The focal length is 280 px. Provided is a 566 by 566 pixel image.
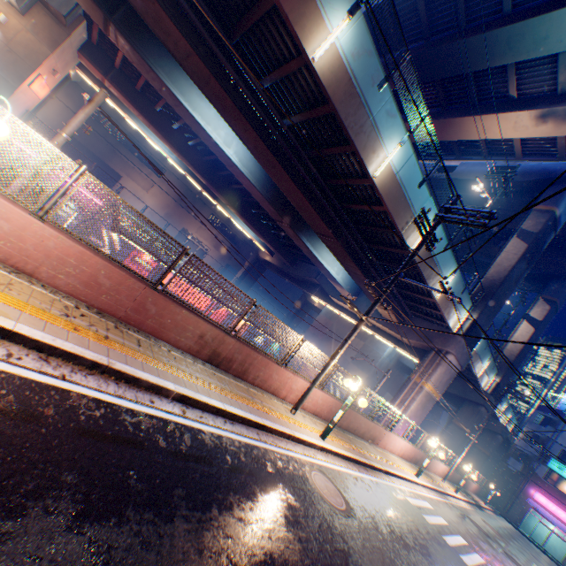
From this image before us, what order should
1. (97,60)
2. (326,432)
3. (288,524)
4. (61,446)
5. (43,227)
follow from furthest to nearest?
(97,60), (326,432), (43,227), (288,524), (61,446)

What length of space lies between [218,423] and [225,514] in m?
2.17

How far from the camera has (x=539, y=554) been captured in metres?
27.2

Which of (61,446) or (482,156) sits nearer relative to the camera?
(61,446)

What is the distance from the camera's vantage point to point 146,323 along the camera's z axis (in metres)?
6.80

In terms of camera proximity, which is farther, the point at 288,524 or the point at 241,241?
the point at 241,241

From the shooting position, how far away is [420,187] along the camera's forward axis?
13.9 metres

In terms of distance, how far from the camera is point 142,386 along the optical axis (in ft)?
17.0

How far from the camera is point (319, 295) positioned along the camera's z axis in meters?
33.2

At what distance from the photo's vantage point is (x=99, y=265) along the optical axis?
590cm

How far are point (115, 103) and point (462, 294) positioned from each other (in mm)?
34060

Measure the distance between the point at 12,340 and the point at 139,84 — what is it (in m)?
24.9

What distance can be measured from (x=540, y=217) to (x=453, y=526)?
22420 mm

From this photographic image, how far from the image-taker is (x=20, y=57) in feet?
55.0

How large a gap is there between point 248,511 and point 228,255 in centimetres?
5249

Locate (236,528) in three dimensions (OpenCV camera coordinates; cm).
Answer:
(-64, 339, 391)

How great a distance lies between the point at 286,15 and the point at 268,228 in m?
24.9

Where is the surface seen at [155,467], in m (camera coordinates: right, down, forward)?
(-1.74, 2.50, 3.84)

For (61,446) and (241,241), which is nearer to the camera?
(61,446)

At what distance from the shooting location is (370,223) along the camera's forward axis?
51.9 ft

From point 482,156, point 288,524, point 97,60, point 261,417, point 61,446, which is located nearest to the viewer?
point 61,446

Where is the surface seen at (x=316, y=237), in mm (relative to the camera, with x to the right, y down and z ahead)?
(2681, -3681, 22875)

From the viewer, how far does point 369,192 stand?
1352 cm
